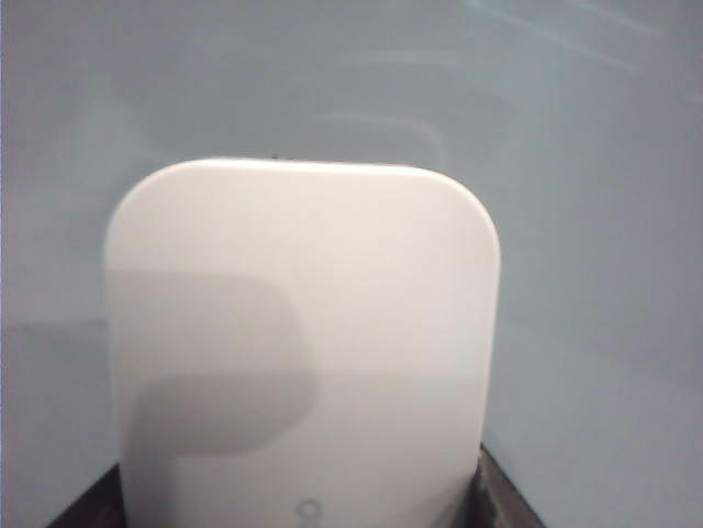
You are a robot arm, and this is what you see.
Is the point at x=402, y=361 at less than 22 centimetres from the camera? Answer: yes
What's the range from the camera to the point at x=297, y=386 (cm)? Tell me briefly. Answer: The z-distance from the camera to the point at x=297, y=386 is 8.6 centimetres.
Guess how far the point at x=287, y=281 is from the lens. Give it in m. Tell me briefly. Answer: The point at x=287, y=281 is at a depth of 0.082 metres.
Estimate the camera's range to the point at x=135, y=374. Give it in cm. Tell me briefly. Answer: Measured from the camera, the point at x=135, y=374 is 8.1 centimetres away.
